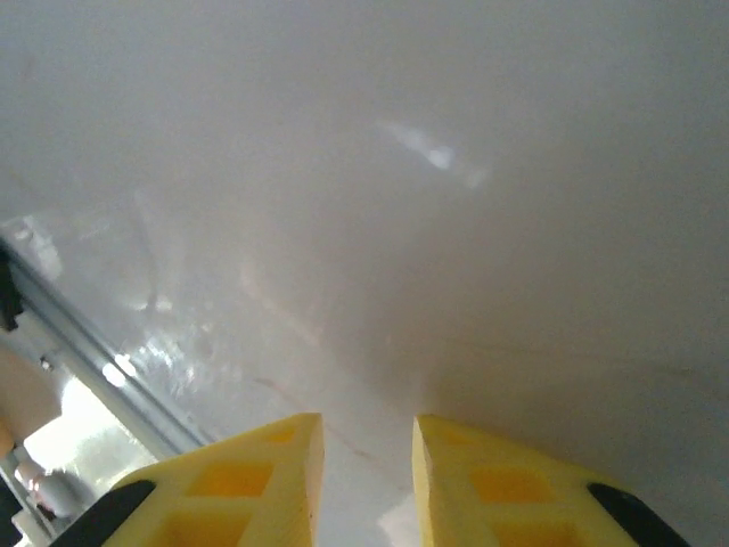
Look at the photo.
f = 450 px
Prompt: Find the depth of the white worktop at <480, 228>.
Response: Estimated at 67 millimetres.

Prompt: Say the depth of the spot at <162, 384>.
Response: Its depth is about 180 millimetres.

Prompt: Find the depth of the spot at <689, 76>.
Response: Close to 45 millimetres.

